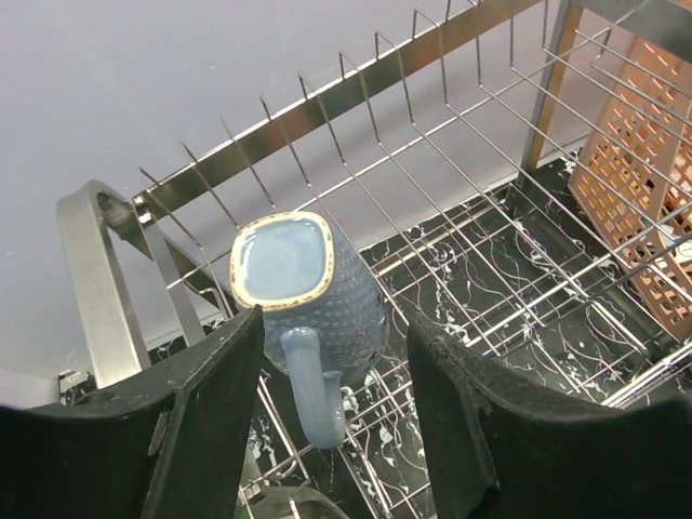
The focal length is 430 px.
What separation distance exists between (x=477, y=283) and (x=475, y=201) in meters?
0.137

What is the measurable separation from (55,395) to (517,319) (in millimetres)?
689

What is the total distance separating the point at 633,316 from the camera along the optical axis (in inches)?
20.75

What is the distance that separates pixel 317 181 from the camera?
534mm

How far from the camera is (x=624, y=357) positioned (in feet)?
1.663

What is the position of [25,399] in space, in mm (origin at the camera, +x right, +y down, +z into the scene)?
(-453, 198, 606)

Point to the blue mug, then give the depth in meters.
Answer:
[314, 292], 0.156 meters

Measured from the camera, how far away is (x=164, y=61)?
356 millimetres

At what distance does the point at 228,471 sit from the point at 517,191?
1.888ft

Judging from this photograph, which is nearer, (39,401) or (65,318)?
(65,318)

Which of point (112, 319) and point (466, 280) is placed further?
point (466, 280)

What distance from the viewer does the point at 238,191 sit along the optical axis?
505mm

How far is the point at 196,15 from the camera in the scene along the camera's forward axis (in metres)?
0.338

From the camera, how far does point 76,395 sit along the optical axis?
63.6 centimetres

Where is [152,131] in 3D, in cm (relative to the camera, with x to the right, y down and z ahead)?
(-17.6, -12.4, 40.0)

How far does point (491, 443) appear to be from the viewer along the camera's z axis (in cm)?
6.3

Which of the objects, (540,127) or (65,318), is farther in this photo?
(65,318)

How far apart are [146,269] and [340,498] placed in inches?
14.52
